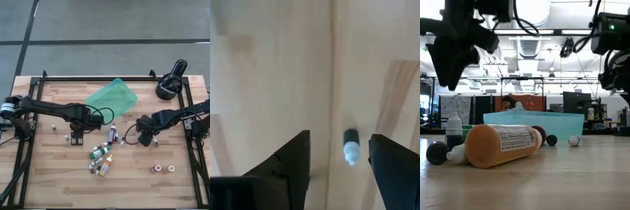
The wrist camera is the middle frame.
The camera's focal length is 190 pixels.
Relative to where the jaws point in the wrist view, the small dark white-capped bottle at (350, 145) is 5.5 cm down.
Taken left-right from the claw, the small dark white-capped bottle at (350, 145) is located 1.8 cm right.
